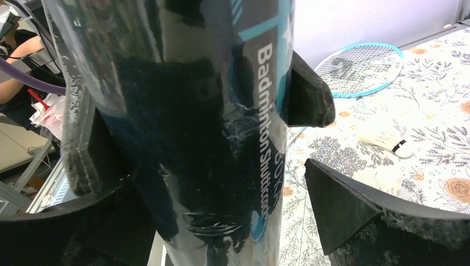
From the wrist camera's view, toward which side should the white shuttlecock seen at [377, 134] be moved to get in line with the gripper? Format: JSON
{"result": "left"}
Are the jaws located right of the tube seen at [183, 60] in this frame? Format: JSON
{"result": true}
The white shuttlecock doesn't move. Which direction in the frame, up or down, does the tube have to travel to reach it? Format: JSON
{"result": "down"}
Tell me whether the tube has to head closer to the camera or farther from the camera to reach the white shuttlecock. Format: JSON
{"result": "farther"}
